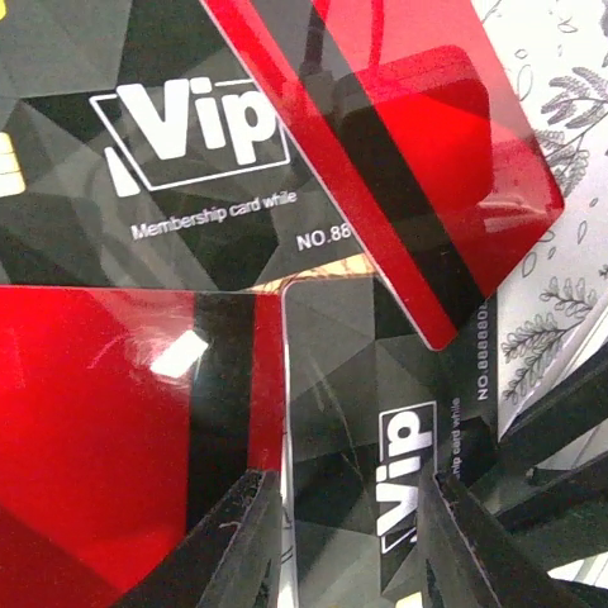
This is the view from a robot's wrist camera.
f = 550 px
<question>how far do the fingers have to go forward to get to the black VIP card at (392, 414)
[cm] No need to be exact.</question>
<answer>About 2 cm.</answer>
